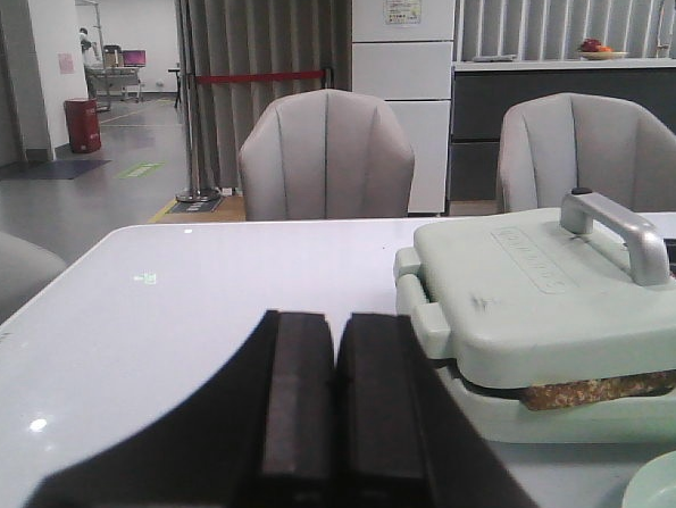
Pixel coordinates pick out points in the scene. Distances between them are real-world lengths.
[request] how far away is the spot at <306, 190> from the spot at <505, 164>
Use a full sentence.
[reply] The direct distance between the spot at <505, 164> and the spot at <306, 190> works out to 60 centimetres.
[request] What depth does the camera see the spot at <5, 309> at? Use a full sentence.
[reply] In camera coordinates, the spot at <5, 309> has a depth of 68 centimetres.
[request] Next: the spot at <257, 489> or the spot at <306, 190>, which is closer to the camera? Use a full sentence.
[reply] Of the spot at <257, 489> and the spot at <306, 190>, the lower depth value goes to the spot at <257, 489>.
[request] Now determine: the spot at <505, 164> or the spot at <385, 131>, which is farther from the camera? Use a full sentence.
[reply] Comparing the spot at <385, 131> and the spot at <505, 164>, the more distant object is the spot at <385, 131>.
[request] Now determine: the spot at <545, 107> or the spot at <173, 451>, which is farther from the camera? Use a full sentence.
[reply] Seen from the camera, of the spot at <545, 107> and the spot at <173, 451> the further one is the spot at <545, 107>.
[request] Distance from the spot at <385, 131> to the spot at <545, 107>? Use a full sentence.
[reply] As the crow flies, the spot at <545, 107> to the spot at <385, 131> is 42 centimetres.
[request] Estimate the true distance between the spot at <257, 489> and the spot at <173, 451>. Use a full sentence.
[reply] The actual distance between the spot at <257, 489> and the spot at <173, 451> is close to 1 centimetre.
